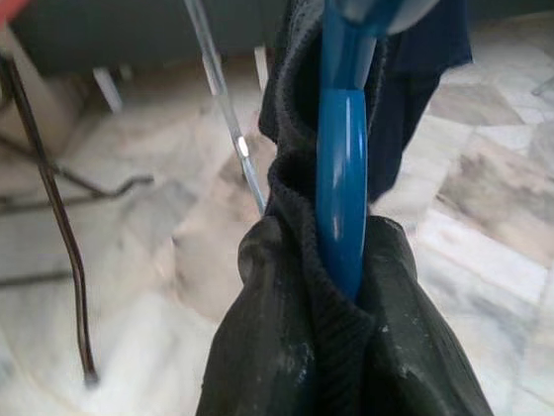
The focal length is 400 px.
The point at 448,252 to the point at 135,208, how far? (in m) Roughly 0.843 m.
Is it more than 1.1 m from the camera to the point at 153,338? No
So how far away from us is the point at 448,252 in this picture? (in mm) 930 mm, roughly.
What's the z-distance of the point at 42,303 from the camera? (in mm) 971 mm, roughly.
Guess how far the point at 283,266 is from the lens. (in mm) It's 68 mm away.
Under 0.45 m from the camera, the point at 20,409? No
